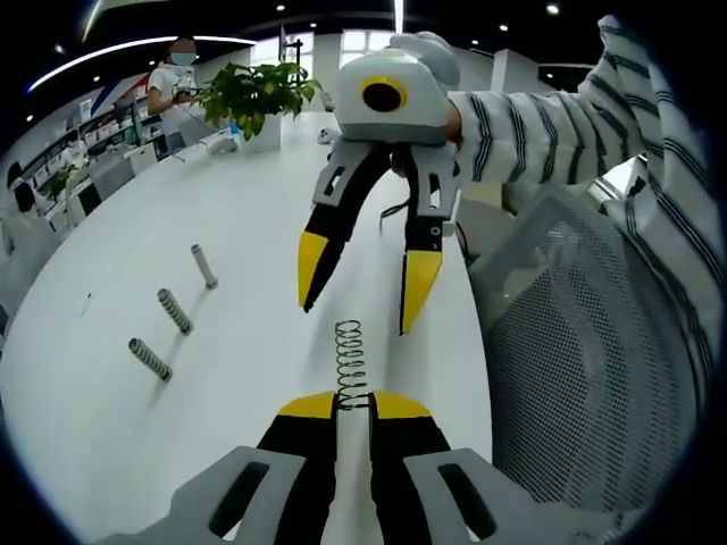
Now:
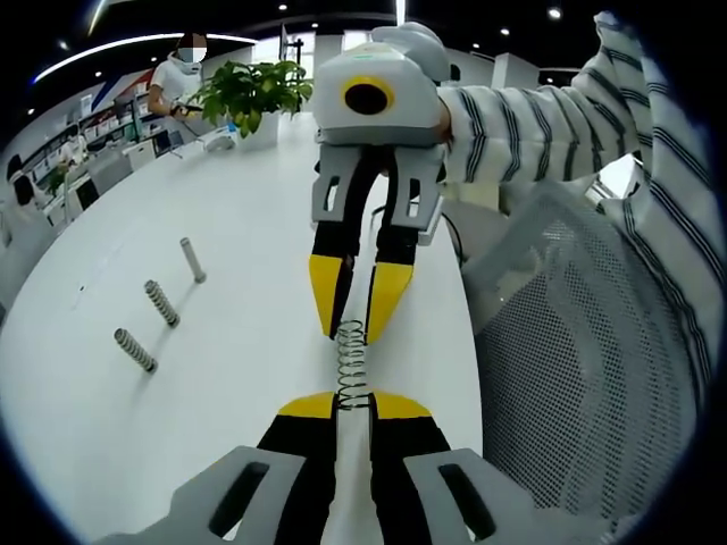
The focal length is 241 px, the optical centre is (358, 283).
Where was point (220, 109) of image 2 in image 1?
[223, 111]
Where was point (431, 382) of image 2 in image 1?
[441, 381]
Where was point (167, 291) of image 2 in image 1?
[179, 298]
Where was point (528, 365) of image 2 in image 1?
[534, 363]
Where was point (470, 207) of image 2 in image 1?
[477, 205]
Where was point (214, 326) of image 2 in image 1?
[227, 331]
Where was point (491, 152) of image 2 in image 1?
[497, 153]
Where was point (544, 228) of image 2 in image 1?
[549, 229]
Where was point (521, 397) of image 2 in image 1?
[528, 395]
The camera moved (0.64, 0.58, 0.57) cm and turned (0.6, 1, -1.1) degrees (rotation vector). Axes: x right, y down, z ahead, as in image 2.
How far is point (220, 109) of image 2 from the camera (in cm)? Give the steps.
Same point in image 1: (223, 111)
Lens distortion: too large to triangulate
Estimated depth ≈ 50.3 cm
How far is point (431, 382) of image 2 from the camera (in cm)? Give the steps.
Same point in image 1: (441, 381)
Lens distortion: too large to triangulate
Estimated depth ≈ 18.8 cm
